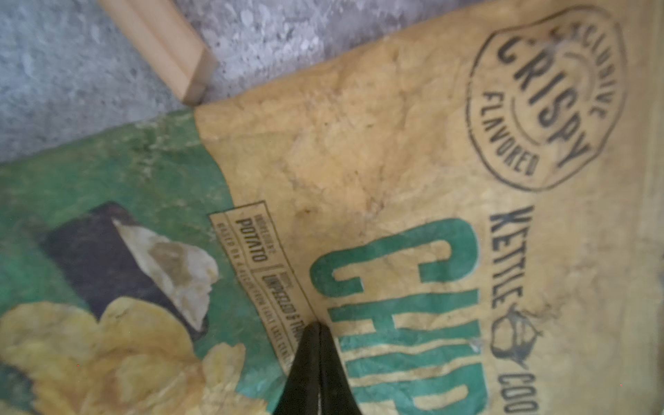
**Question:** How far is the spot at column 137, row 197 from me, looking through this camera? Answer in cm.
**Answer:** 7.1

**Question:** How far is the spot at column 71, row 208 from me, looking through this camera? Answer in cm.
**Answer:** 7.2

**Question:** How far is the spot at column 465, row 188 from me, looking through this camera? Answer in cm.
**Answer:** 6.5

